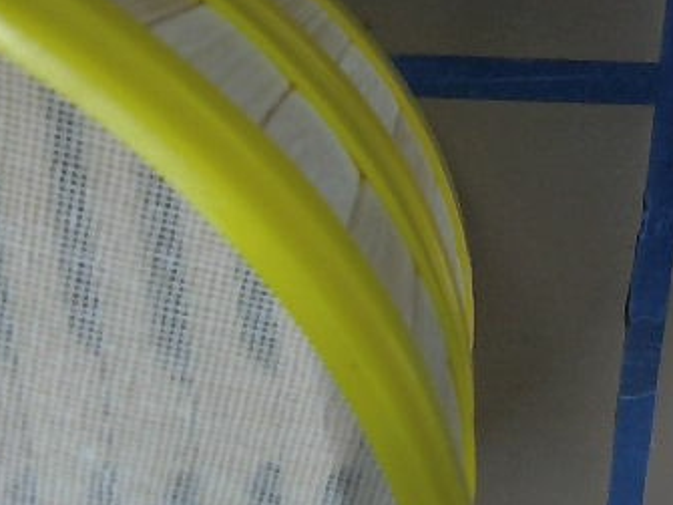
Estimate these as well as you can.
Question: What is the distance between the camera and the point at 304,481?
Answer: About 16.0 cm

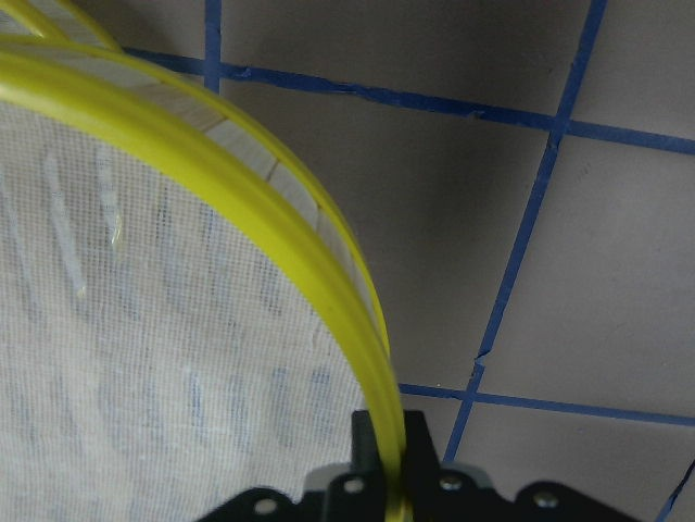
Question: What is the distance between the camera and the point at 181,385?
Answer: About 15.5 cm

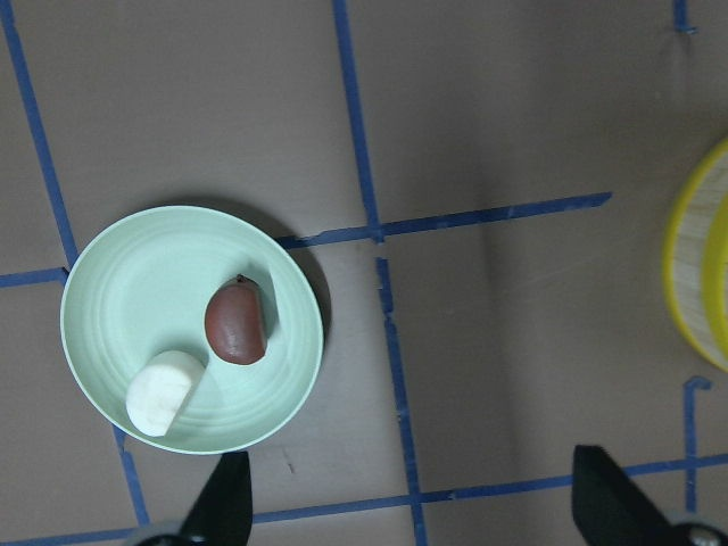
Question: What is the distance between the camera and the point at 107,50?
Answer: About 38.6 cm

